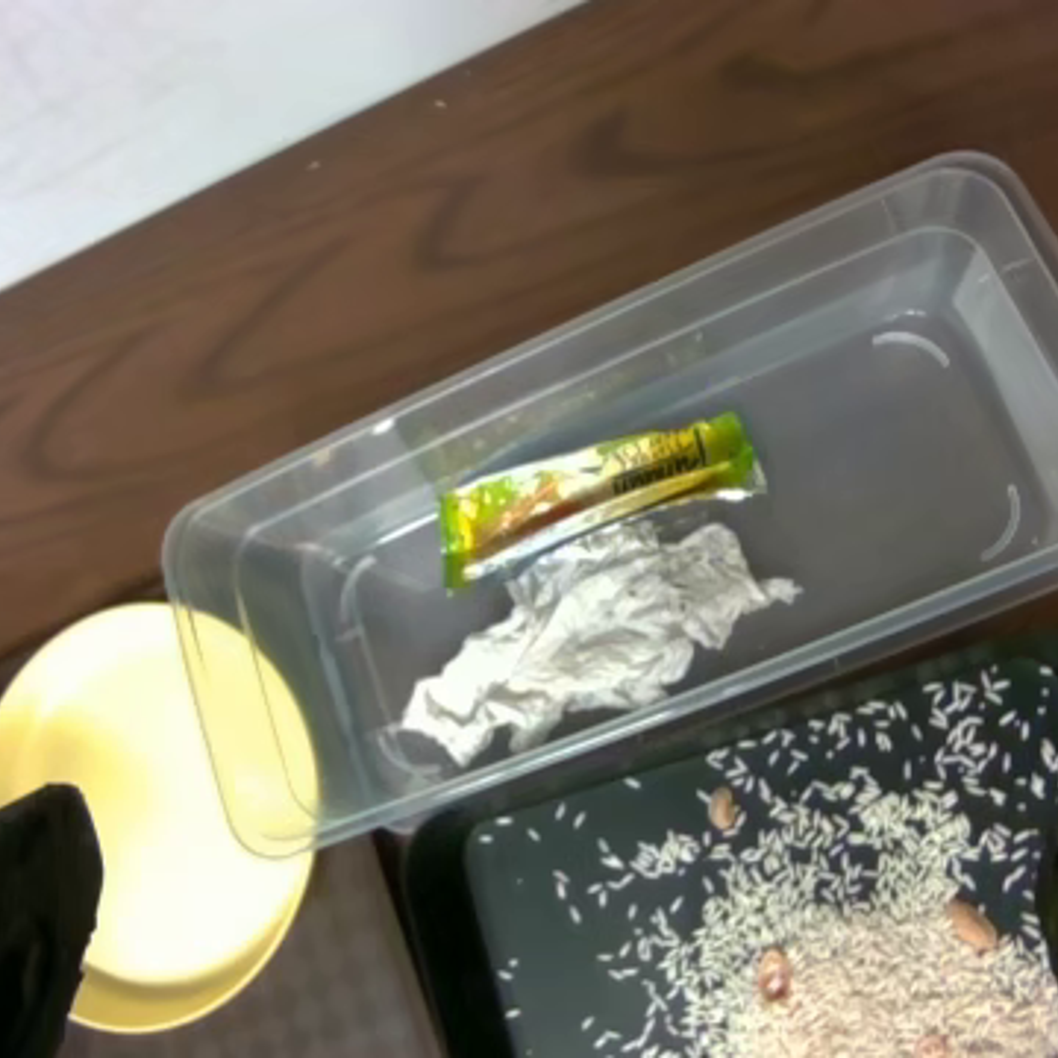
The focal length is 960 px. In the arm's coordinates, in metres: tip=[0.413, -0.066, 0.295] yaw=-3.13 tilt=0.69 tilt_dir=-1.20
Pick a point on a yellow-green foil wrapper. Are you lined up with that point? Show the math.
Yellow-green foil wrapper: pixel (536, 504)
Spot straight below the gripper: (768, 767)
Gap right in the picture ≈ -0.090 m
Gap up in the picture ≈ 0.106 m
Picture right, in the arm's axes = (cos(yaw), sin(yaw)) = (cos(-3.13), sin(-3.13)) = (-1.000, -0.012)
Picture up, in the arm's axes = (-sin(yaw), cos(yaw)) = (0.012, -1.000)
Move = gap right × picture right + gap up × picture up = -0.090 × (-1.000, -0.012) + 0.106 × (0.012, -1.000) = (0.091, -0.105) m
New position = tip + move = (0.413, -0.066) + (0.091, -0.105) = (0.504, -0.171) m
Distance to move = √(0.091² + (-0.105)²) = 0.139 m
Lined up (within 0.02 m)? 0.139 ≥ 0.02, so no
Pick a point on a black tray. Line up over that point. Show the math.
Black tray: pixel (442, 912)
Spot straight below the gripper: (768, 767)
Gap right in the picture ≈ -0.136 m
Gap up in the picture ≈ -0.061 m
Picture right, in the arm's axes = (cos(yaw), sin(yaw)) = (cos(-3.13), sin(-3.13)) = (-1.000, -0.012)
Picture up, in the arm's axes = (-sin(yaw), cos(yaw)) = (0.012, -1.000)
Move = gap right × picture right + gap up × picture up = -0.136 × (-1.000, -0.012) + (-0.061) × (0.012, -1.000) = (0.135, 0.063) m
New position = tip + move = (0.413, -0.066) + (0.135, 0.063) = (0.548, -0.003) m
Distance to move = √(0.135² + 0.063²) = 0.149 m
Lined up already (within 0.02 m)? 0.149 ≥ 0.02, so no
